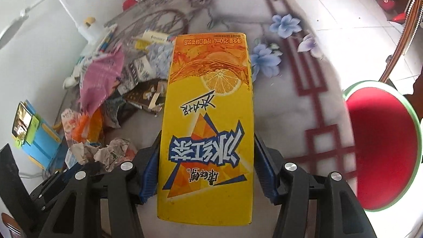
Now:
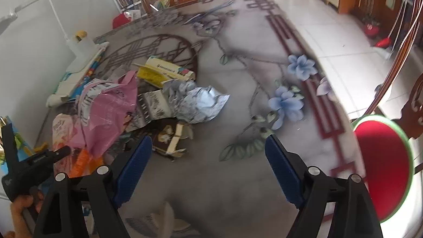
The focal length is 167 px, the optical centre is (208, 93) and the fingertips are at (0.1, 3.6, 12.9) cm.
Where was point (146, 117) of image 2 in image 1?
[134, 80]
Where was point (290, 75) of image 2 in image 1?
[271, 34]
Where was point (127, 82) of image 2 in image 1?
[115, 52]
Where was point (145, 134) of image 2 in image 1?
[133, 94]
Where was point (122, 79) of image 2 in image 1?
[114, 51]
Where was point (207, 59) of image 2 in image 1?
[196, 26]
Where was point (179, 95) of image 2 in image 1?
[157, 56]
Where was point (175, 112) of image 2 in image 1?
[158, 73]
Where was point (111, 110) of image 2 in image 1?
[102, 76]
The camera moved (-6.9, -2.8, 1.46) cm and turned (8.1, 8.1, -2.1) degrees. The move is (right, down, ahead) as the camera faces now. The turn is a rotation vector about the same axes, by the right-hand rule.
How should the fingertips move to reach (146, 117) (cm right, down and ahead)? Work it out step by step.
Same point in image 1: (134, 80)
Lens distortion: small
With the camera's turn undone = (134, 80) rotated by (-8.1, -8.1, 2.1) degrees = (104, 100)
Parallax in x = 104 − 146 = -42 px
Pixels from centre = 104 − 208 = -104 px
Depth = (focal length × move right − pixels from centre × move ahead) / parallax = (167 × (-6.9) − (-104) × 1.46) / (-42) = (-1152.3 − (-151.84)) / (-42) = -1000.46 / (-42) = 23.8 cm
Right of the camera ≈ -9.4 cm
Down from the camera ≈ 3.6 cm
From the fingertips = (right, down, depth) − fingertips = (-9.4, 3.6, 23.8) − (0.1, 3.6, 12.9) = (-9.5, 0.0, 10.9) cm
Between the fingers? no
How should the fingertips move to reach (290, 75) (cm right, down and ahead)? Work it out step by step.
Same point in image 1: (271, 34)
Lens distortion: significant, but it mostly cancels in the depth
With the camera's turn undone = (271, 34) rotated by (-8.1, -8.1, 2.1) degrees = (245, 63)
Parallax in x = 245 − 290 = -45 px
Pixels from centre = 245 − 208 = 37 px
Depth = (focal length × move right − pixels from centre × move ahead) / parallax = (167 × (-6.9) − 37 × 1.46) / (-45) = (-1152.3 − 54.02) / (-45) = -1206.32 / (-45) = 26.8 cm
Right of the camera ≈ 14.5 cm
Down from the camera ≈ -3.1 cm
From the fingertips = (right, down, depth) − fingertips = (14.5, -3.1, 26.8) − (0.1, 3.6, 12.9) = (14.4, -6.7, 13.9) cm
Between the fingers? no
